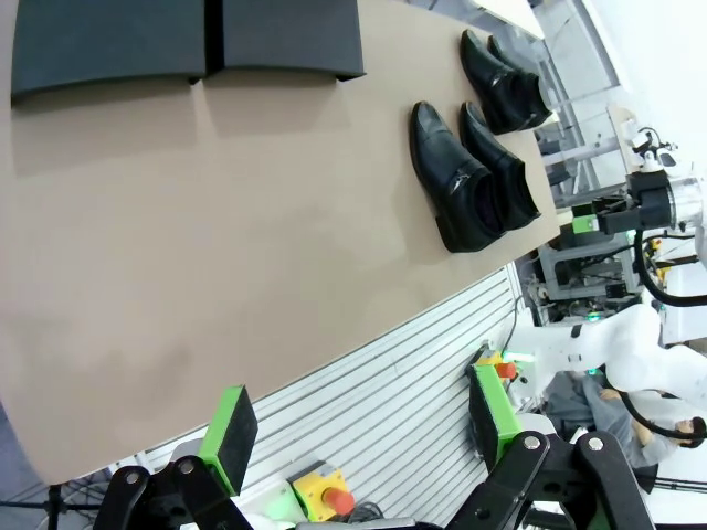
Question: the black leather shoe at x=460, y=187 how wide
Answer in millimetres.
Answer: roughly 104 mm

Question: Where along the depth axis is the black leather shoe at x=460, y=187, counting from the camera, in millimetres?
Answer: roughly 614 mm

